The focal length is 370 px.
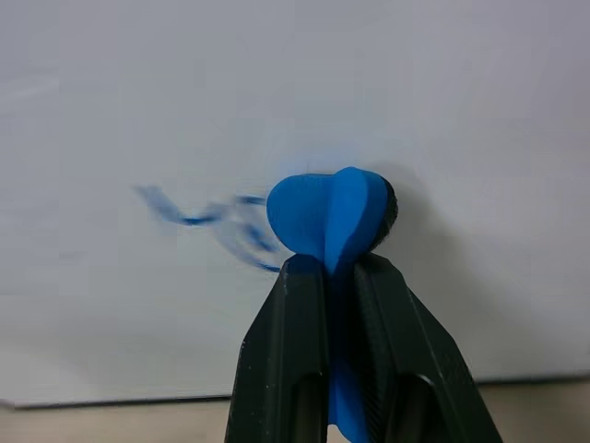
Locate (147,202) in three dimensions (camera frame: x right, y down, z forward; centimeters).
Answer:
(-4.5, -0.6, 11.6)

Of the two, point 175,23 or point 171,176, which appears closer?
point 175,23

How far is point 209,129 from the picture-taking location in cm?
10.0

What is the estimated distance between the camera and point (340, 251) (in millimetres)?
84

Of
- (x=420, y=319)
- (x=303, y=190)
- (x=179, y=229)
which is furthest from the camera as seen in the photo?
(x=179, y=229)

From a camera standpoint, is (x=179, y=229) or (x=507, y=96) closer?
(x=507, y=96)

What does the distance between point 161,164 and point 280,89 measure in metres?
0.043

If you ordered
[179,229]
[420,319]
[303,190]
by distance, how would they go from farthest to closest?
[179,229], [303,190], [420,319]

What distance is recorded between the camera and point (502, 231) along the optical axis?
0.104m

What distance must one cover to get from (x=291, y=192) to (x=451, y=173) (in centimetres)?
4.3

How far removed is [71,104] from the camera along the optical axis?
0.330 ft

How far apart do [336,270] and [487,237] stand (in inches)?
2.02

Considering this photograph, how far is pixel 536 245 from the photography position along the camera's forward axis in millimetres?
104

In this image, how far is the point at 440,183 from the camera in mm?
98

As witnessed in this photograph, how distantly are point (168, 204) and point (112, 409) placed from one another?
0.140 meters

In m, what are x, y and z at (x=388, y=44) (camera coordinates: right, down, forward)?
(0.022, -0.040, 0.082)

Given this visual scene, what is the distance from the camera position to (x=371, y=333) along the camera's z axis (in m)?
0.068

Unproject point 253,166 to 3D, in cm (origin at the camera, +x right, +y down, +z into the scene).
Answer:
(-1.1, -1.6, 10.5)

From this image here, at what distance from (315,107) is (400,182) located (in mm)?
31

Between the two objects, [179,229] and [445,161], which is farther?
[179,229]

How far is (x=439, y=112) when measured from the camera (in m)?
0.089

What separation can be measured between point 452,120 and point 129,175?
93 mm

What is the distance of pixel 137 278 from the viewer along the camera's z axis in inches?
5.33
